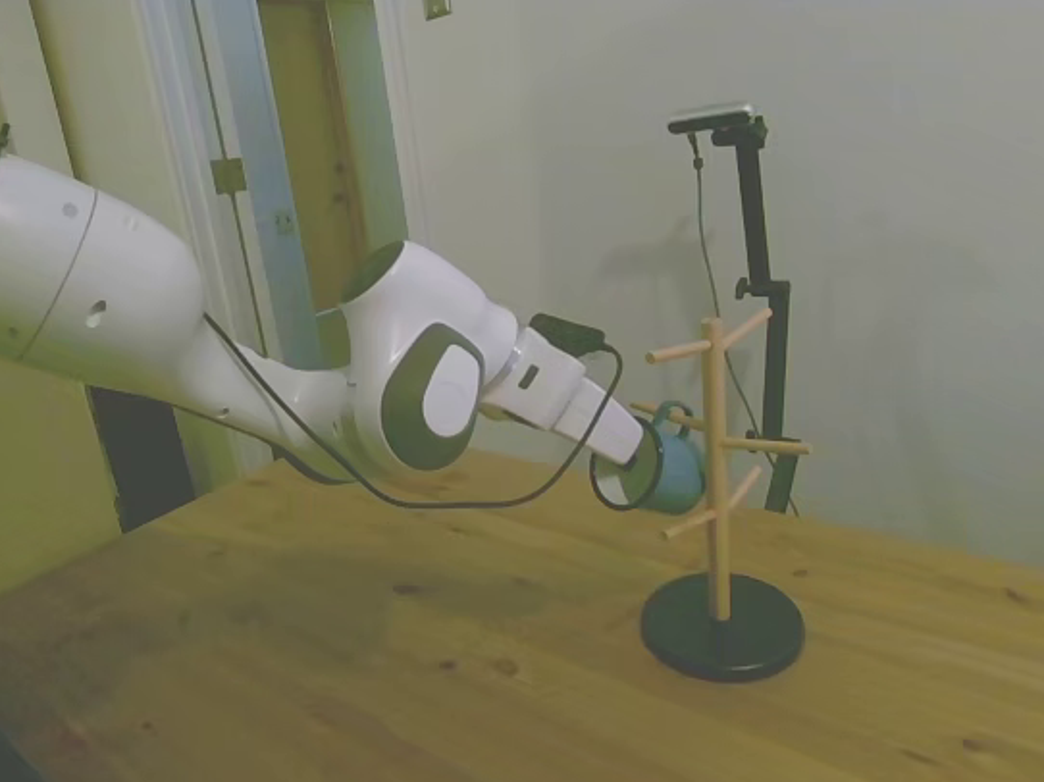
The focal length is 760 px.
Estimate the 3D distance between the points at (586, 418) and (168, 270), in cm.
33.0
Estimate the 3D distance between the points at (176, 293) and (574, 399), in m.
0.314
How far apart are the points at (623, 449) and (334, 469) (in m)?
0.236
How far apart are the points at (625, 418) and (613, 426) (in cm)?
1.2
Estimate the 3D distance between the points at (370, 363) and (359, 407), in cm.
3.3
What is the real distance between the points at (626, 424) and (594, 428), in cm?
3.1
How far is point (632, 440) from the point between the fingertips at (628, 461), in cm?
14.8
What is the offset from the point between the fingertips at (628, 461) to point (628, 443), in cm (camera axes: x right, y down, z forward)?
-3.0, -3.7, -14.1
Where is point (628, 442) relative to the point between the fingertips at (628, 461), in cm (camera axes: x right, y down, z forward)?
-3.0, -3.9, -14.2
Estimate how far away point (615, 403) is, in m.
0.612
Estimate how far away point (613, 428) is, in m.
0.613
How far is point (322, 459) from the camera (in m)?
0.613
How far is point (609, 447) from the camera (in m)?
0.614
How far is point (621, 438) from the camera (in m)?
0.617
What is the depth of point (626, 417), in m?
0.617
